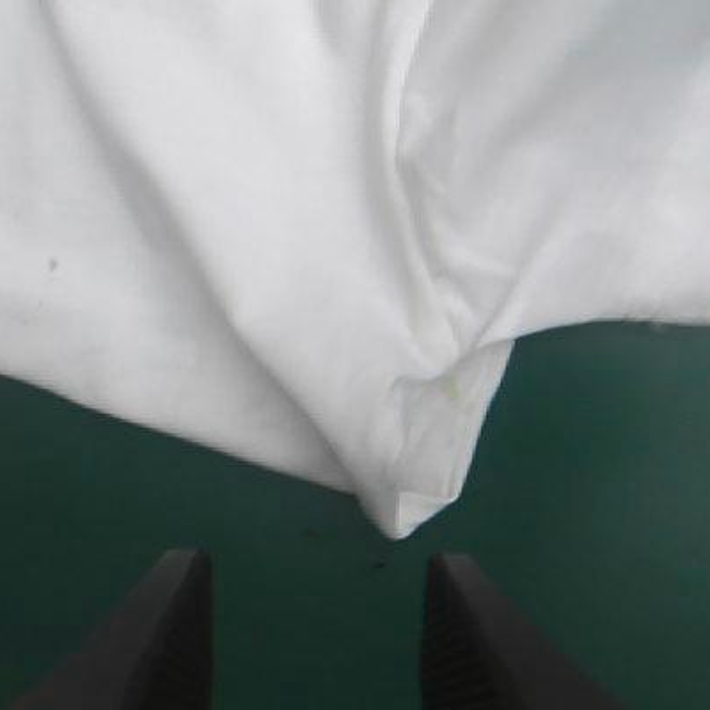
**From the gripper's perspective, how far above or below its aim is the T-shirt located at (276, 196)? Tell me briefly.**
That's 4.3 centimeters up, gripper frame.

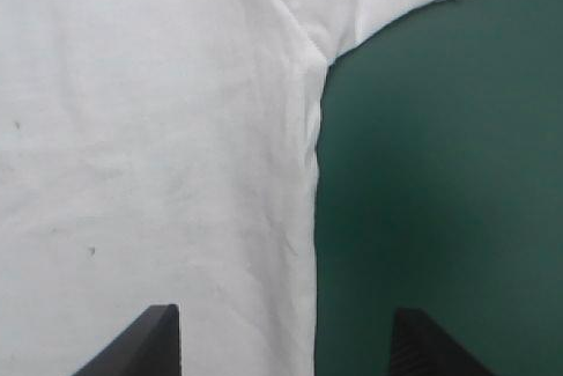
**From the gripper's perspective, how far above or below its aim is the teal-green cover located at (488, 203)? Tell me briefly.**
That's 0.4 centimeters up, gripper frame.

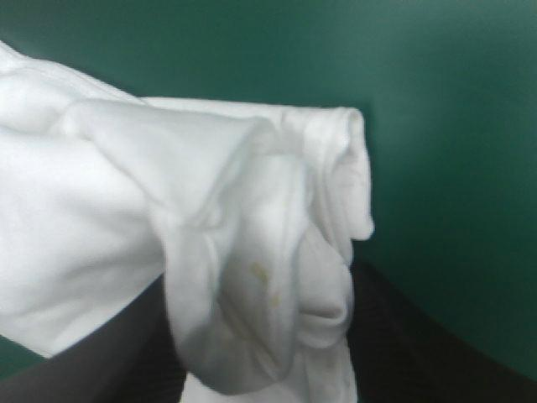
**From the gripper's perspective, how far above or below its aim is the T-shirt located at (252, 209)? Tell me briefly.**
That's 3.1 centimeters up, gripper frame.

